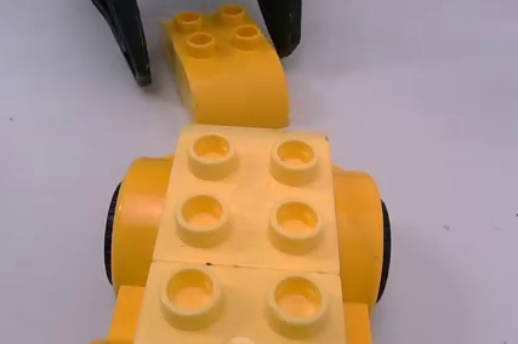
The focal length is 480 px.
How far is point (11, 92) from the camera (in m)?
0.172
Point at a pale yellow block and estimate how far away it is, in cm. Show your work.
Position in the image: (237, 177)
Edges: (167, 191), (334, 204)
Span in pixels = √((334 − 167)² + (204 − 191)²) = 168 px
Actual span ≈ 3.0 cm
Distance from the camera = focal length × actual span ÷ span in pixels = 480 × 3.0 ÷ 168 = 8.6 cm
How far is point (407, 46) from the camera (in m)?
0.189
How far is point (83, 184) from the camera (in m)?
0.143
